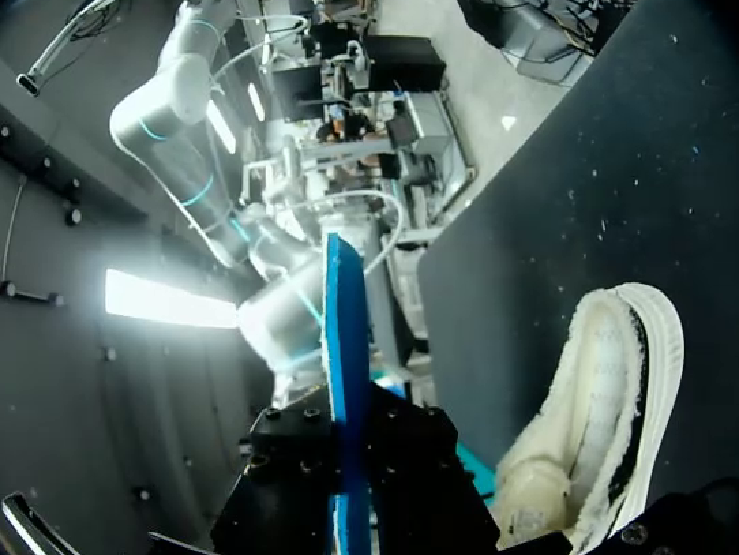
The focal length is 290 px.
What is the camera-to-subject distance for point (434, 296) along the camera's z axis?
0.604m

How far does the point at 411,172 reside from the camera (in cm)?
218.8

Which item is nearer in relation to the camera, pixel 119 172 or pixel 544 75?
pixel 544 75

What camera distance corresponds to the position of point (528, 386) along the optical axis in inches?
10.59

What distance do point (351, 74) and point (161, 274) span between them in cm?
295.0

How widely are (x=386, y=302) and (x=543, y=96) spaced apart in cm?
120.3

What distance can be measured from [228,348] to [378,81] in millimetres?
4403

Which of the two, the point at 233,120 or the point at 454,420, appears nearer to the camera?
the point at 454,420

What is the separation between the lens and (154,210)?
7.752ft

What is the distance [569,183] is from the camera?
180 millimetres

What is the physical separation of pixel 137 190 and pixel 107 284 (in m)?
1.308

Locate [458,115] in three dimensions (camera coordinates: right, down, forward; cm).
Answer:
(62.0, -109.8, 167.3)

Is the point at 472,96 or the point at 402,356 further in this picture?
the point at 472,96

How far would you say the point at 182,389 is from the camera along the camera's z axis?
2.868 metres

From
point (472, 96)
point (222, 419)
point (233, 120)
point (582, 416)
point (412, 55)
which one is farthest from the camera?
point (233, 120)

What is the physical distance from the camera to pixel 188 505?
2098 millimetres

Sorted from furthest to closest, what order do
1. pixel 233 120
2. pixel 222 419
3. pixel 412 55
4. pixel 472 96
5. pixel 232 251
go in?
pixel 233 120 → pixel 222 419 → pixel 412 55 → pixel 472 96 → pixel 232 251

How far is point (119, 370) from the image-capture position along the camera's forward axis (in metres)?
1.861

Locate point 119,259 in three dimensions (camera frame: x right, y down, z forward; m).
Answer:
(-2.395, -0.186, 1.996)

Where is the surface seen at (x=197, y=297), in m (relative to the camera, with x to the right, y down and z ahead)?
(-1.665, 0.194, 2.436)

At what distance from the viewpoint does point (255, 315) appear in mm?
355

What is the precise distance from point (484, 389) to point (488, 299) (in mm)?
139

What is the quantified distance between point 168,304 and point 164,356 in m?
1.254
